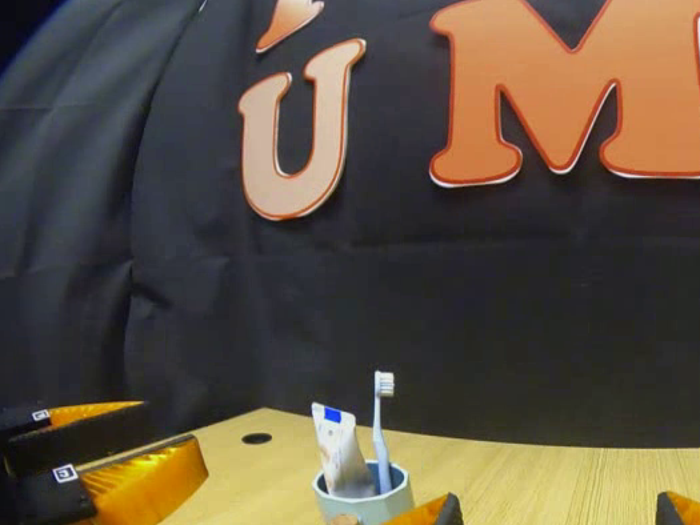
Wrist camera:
Prompt: Find the distance between the toothpaste at (339, 449) and the camera. (Unit: m) Digits only.
Response: 0.294

Prompt: I'm trying to tell which is farther from the camera, the cup at (366, 508) or the spot at (480, 133).
Response: spot at (480, 133)

Prompt: Which of the desktop at (563, 521) or the spot at (571, 23) is the shorter distance from the camera?
Response: desktop at (563, 521)

